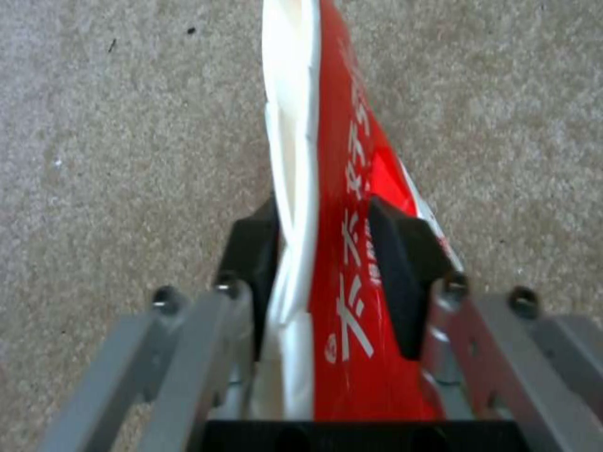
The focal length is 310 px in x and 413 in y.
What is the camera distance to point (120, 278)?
15.5 centimetres

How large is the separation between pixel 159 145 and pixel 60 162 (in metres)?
0.061

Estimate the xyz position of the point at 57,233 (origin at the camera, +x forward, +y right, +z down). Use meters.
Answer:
(0.166, -0.135, 0.004)

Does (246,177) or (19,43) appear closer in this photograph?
(246,177)

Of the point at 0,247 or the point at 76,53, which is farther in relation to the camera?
the point at 76,53

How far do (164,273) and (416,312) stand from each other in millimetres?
123

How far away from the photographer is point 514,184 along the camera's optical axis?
0.148 meters

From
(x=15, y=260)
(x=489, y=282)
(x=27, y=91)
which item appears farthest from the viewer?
(x=27, y=91)

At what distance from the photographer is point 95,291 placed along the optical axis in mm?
154

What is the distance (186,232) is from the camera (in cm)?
16.0

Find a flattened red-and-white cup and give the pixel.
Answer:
(339, 208)

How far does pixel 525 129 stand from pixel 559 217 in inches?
1.48

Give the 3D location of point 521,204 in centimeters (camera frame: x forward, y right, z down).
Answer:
(14.5, 10.5, -0.8)

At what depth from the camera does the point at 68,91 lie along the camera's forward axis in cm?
19.5

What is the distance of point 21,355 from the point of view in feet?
0.485

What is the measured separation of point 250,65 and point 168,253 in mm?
98

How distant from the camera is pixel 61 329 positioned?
0.150 metres

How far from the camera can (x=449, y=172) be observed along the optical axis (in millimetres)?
154
